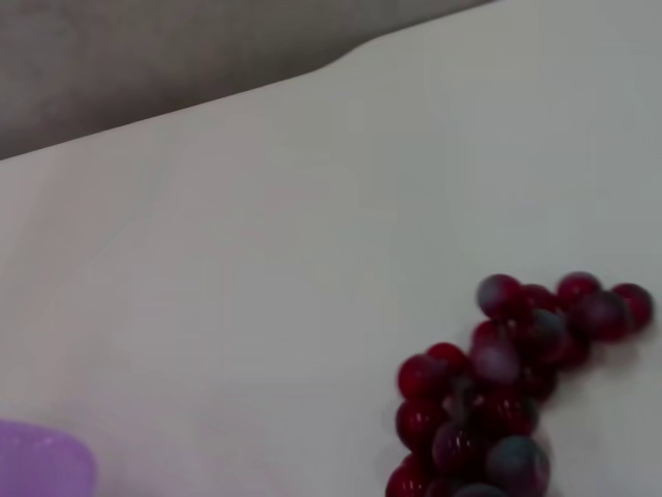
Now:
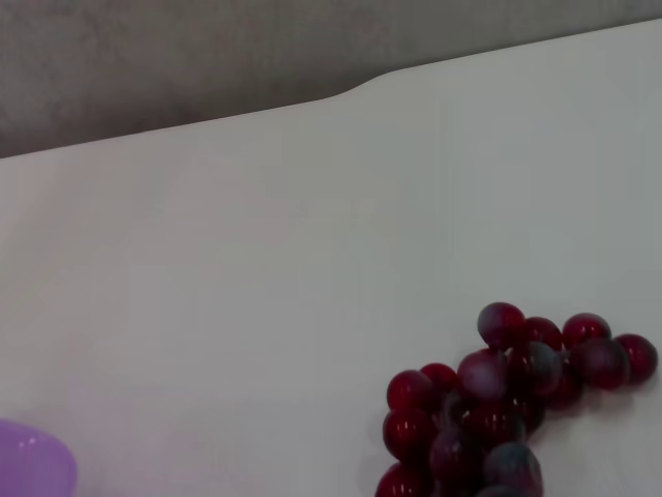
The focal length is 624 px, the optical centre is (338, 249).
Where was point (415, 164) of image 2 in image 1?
[408, 131]
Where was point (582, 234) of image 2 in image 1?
[581, 188]
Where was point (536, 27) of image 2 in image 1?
out of view
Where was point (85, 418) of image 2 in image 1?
[102, 415]
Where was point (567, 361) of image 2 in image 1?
[570, 323]
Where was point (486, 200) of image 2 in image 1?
[482, 162]
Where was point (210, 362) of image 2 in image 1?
[219, 350]
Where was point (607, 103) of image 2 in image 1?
[599, 49]
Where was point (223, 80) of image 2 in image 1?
[209, 62]
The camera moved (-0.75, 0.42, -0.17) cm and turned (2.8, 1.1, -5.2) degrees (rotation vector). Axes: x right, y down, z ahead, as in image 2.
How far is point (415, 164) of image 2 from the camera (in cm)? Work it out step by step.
Match in image 1: (408, 131)
Lens distortion: small
With the camera's turn undone = (408, 131) rotated by (-2.8, -1.1, 5.2) degrees = (404, 169)
Shift in x = 404 - 415 = -11 px
Pixels from centre = 404 - 338 = 66 px
Depth = (focal length * move right - pixels from centre * move ahead) / shift = (624 * (-0.75) - 66 * (-0.17)) / (-11) = (-468 - (-11.22)) / (-11) = -456.78 / (-11) = 41.5 cm
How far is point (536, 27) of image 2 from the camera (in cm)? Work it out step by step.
Match in image 1: out of view, so can't triangulate
Depth by eye: about 49.3 cm
